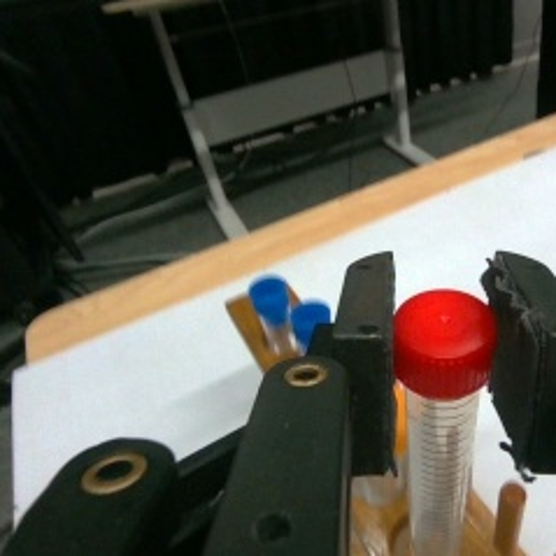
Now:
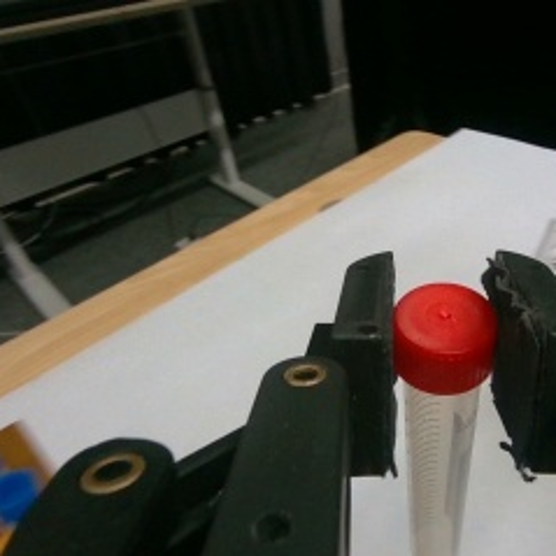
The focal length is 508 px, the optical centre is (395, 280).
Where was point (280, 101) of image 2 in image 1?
[458, 70]
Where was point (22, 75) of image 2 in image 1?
[240, 30]
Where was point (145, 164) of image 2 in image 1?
[327, 121]
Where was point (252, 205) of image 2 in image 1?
[420, 168]
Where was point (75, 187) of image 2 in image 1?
[266, 136]
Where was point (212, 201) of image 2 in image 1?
[383, 160]
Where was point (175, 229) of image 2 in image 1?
[348, 182]
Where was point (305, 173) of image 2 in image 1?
[475, 143]
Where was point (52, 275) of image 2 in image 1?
[240, 211]
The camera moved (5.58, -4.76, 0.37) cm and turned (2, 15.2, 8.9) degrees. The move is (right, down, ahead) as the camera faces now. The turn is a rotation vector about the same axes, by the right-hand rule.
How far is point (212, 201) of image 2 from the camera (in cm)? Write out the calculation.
In image 1: (383, 160)
Lens distortion: small
With the camera's turn undone = (383, 160) rotated by (-2, -15.2, -8.9) degrees = (227, 188)
Disparity in x = 227 - 212 = 15 px
Pixels from centre = 227 - 395 = -168 px
Depth = (focal length × move right - pixels from centre × move ahead) / disparity = (508 × 5.58 - (-168) × 0.37) / 15 = (2834.64 - (-62.16)) / 15 = 2896.8 / 15 = 193.1 cm
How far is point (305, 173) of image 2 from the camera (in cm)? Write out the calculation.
In image 1: (475, 143)
Lens distortion: small
With the camera's turn undone = (475, 143) rotated by (-2, -15.2, -8.9) degrees = (319, 162)
Disparity in x = 319 - 305 = 14 px
Pixels from centre = 319 - 395 = -76 px
Depth = (focal length × move right - pixels from centre × move ahead) / disparity = (508 × 5.58 - (-76) × 0.37) / 14 = (2834.64 - (-28.12)) / 14 = 2862.76 / 14 = 204.5 cm
